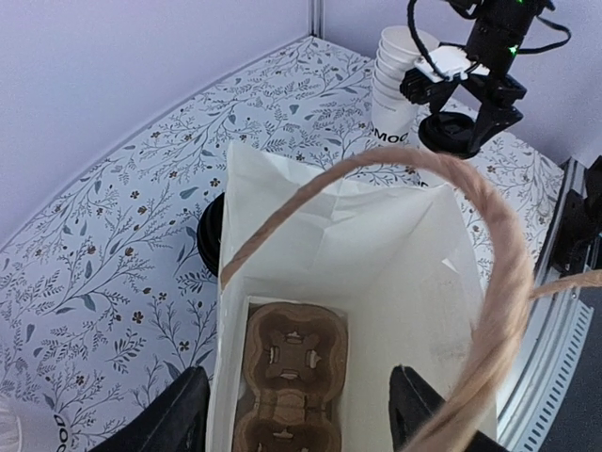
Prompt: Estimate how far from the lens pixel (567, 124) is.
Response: 48.9 cm

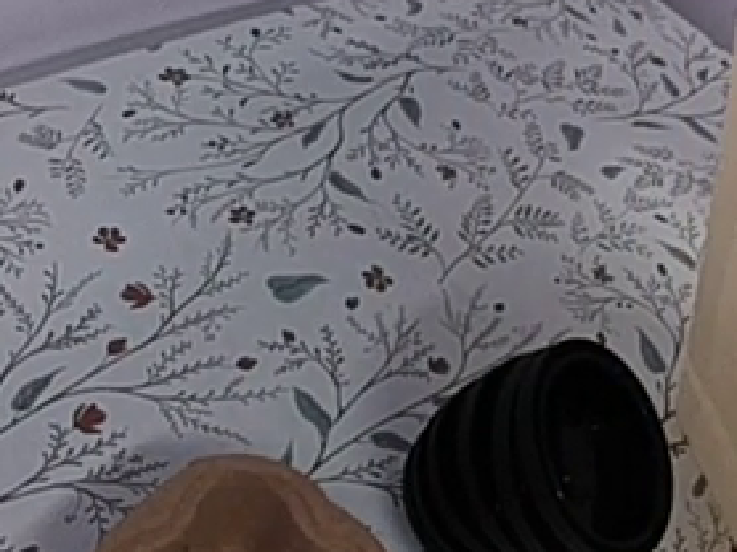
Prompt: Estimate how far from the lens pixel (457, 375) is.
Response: 45.0 cm

